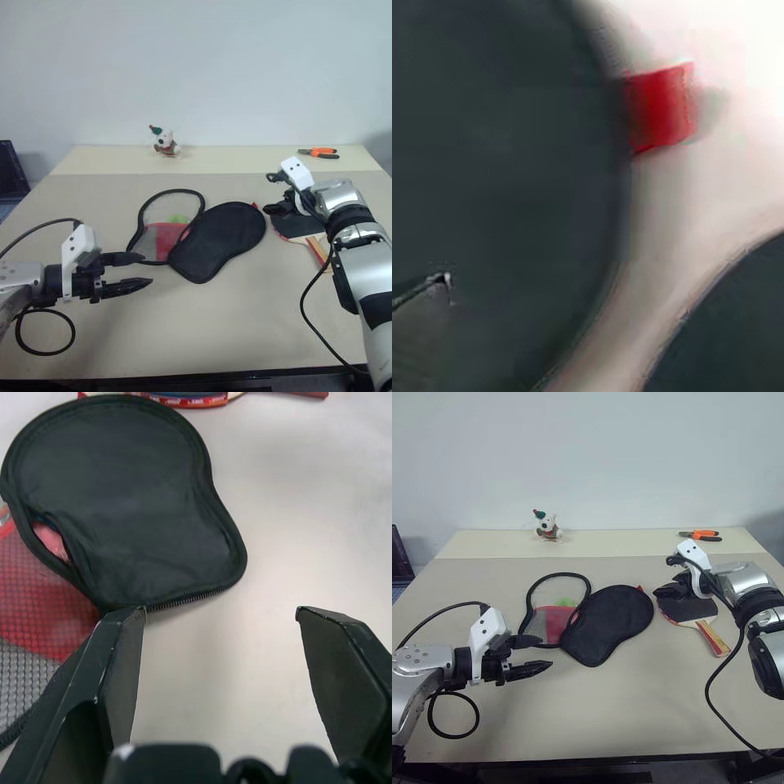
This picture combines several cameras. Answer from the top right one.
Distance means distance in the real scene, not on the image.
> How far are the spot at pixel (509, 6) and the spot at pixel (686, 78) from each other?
0.06 metres
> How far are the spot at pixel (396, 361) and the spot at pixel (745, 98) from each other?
0.15 metres
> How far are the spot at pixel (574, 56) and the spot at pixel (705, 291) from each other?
0.08 metres
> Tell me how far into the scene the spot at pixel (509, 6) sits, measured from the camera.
0.21 metres
